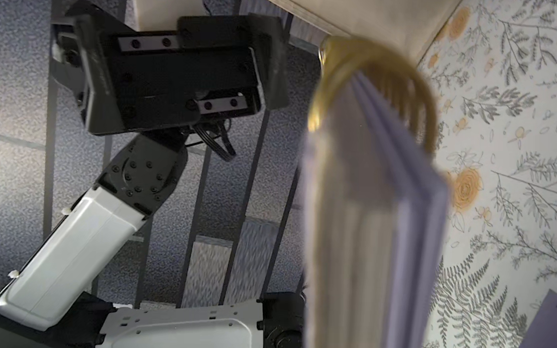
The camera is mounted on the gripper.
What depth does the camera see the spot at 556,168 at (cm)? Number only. 22.8
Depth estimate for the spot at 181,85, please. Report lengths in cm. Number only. 27.1
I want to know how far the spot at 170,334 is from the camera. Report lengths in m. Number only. 0.434
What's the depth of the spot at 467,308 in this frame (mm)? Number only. 280
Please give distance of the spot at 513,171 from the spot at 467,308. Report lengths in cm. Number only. 12.8
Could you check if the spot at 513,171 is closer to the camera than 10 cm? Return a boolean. False
